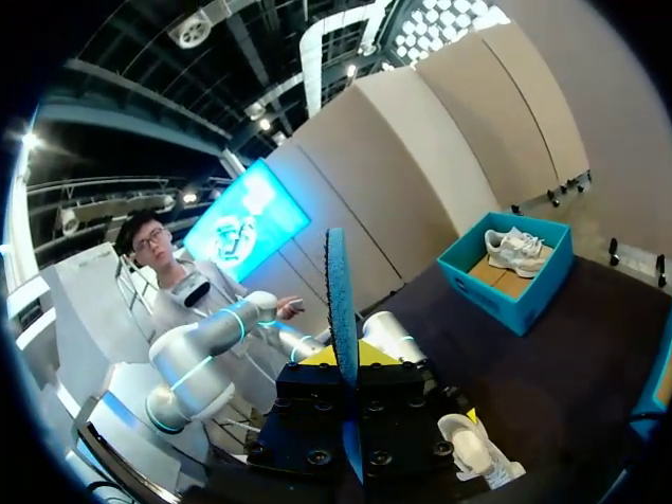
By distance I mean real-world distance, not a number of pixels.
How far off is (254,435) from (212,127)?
6513 millimetres

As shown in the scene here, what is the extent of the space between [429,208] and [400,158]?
1.514ft

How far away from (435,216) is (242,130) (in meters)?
6.086

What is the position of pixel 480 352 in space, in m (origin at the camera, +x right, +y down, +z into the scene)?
(0.379, 0.263, 0.453)

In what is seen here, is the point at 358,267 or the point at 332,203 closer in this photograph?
the point at 332,203

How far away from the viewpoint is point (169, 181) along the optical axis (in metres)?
4.878

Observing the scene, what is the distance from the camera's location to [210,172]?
5504mm

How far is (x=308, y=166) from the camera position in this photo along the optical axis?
1806 millimetres

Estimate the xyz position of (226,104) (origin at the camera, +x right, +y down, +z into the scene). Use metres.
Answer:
(-2.912, -3.854, 4.380)

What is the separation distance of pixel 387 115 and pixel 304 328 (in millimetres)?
2189

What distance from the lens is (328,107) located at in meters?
1.502

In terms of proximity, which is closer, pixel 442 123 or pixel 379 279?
pixel 442 123

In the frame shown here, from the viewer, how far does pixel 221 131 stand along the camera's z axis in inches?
196.39

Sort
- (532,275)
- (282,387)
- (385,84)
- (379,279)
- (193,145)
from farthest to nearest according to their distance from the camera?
1. (193,145)
2. (379,279)
3. (385,84)
4. (532,275)
5. (282,387)

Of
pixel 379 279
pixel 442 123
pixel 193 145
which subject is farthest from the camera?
pixel 193 145

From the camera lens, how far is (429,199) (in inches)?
63.91

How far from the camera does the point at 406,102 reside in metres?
1.452

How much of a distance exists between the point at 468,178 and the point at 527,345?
1.769 m

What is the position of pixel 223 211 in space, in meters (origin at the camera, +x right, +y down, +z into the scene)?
(-0.898, -0.328, 1.604)

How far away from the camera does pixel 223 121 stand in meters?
4.808

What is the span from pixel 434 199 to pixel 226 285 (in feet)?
5.057

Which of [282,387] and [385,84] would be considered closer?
[282,387]

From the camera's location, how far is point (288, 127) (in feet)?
20.413
